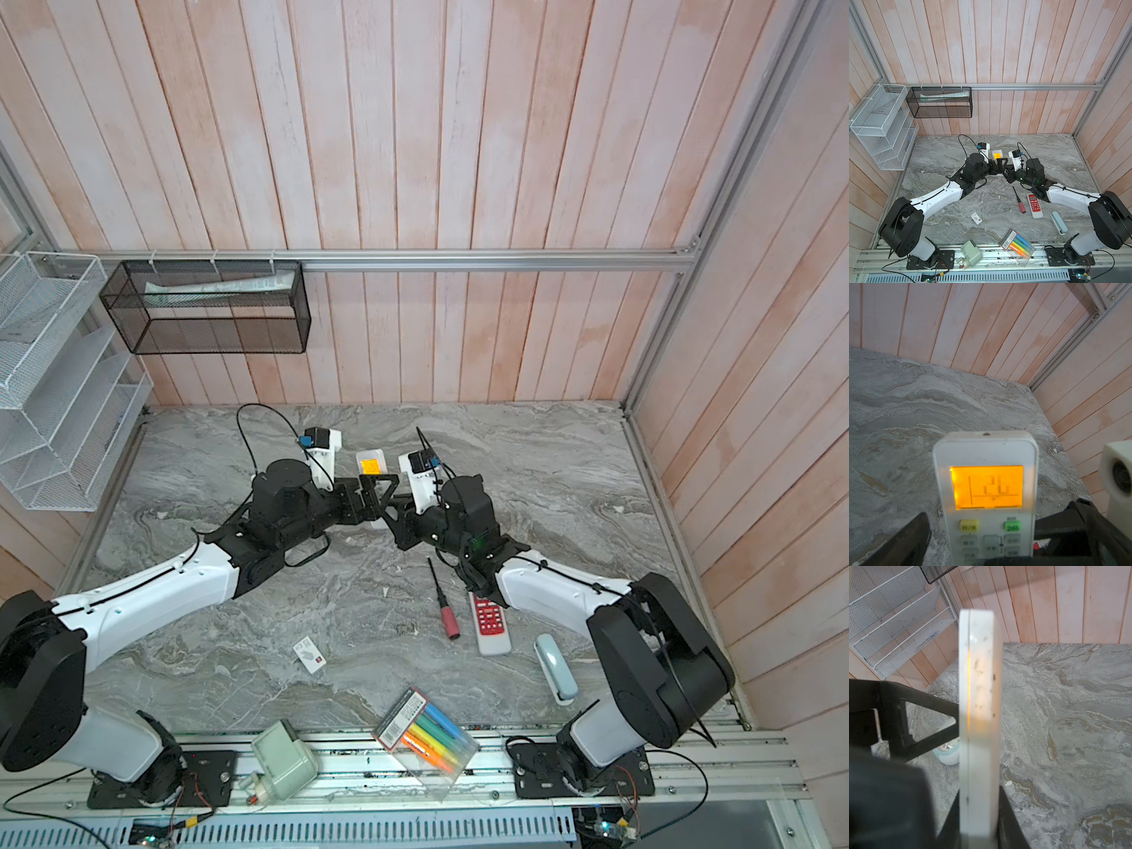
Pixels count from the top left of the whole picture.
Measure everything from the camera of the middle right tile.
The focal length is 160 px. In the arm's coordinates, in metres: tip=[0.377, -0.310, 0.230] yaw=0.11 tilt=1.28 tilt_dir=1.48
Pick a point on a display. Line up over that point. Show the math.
Display: at (986, 486)
Spot straight below the gripper: (1005, 521)
Gap right in the image: about -0.023 m
Gap up in the image: about 0.008 m
Image right, in the arm's axes = (cos(yaw), sin(yaw)) = (cos(0.11), sin(0.11)) = (0.994, 0.110)
Image up, in the arm's axes = (-sin(yaw), cos(yaw)) = (-0.110, 0.994)
Move = gap right * image right + gap up * image up = -0.023 * (0.994, 0.110) + 0.008 * (-0.110, 0.994) = (-0.024, 0.005) m
New position = tip + move = (0.377, -0.310) + (-0.024, 0.005) = (0.353, -0.305) m
Distance to move = sqrt((-0.024)^2 + 0.005^2) = 0.025 m
Lined up before the move (within 0.02 m)? 0.025 >= 0.02, so no
